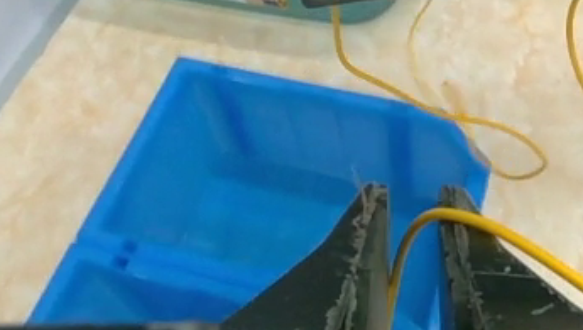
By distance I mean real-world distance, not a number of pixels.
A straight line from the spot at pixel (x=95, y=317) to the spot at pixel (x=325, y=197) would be 193 mm long.
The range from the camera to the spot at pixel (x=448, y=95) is 630 mm.
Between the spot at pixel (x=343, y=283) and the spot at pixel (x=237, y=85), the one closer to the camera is the spot at pixel (x=343, y=283).
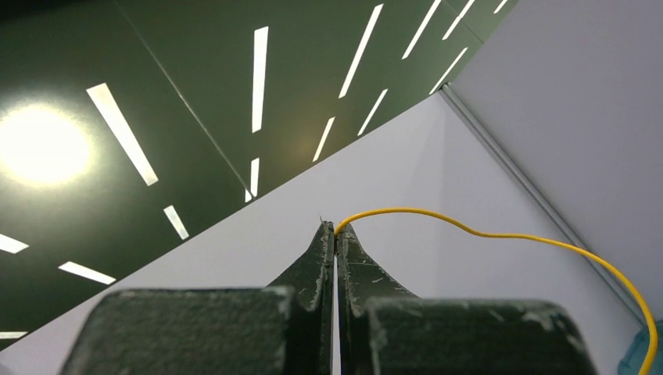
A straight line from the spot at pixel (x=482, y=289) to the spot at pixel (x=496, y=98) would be 525 mm long.
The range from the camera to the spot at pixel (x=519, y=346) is 30 mm.
